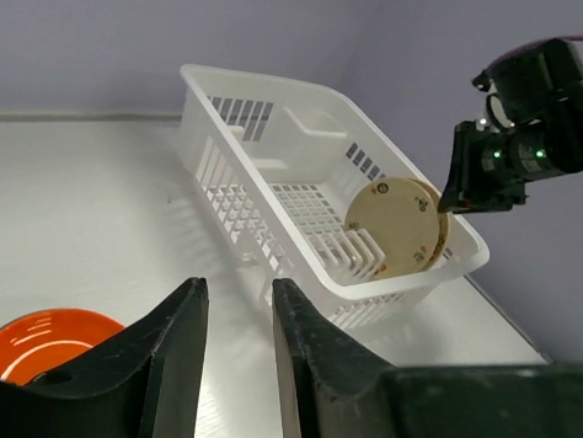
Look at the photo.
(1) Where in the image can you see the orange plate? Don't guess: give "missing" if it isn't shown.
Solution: (x=44, y=337)
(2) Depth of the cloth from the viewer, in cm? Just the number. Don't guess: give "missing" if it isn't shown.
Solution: missing
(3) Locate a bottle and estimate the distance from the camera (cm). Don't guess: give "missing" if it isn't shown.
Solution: missing
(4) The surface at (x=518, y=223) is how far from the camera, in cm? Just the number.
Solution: 87.1
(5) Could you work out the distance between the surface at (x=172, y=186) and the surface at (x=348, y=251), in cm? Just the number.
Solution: 28.8
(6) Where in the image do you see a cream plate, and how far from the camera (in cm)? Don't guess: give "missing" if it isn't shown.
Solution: (x=391, y=226), 72.0 cm
